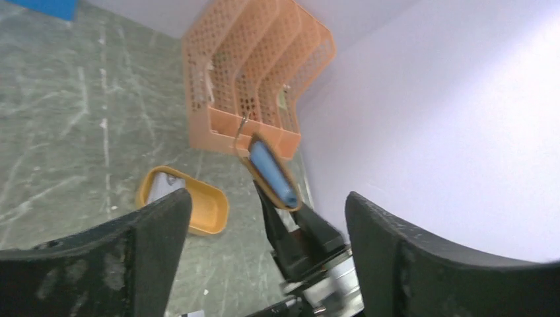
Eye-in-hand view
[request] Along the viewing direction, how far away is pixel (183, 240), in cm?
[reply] 13.9
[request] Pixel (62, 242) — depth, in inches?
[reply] 3.1
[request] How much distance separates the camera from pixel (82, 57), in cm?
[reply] 55.8
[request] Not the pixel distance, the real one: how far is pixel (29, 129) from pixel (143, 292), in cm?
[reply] 51.8
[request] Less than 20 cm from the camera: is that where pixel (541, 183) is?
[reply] No
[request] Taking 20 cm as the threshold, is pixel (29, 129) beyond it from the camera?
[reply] Yes
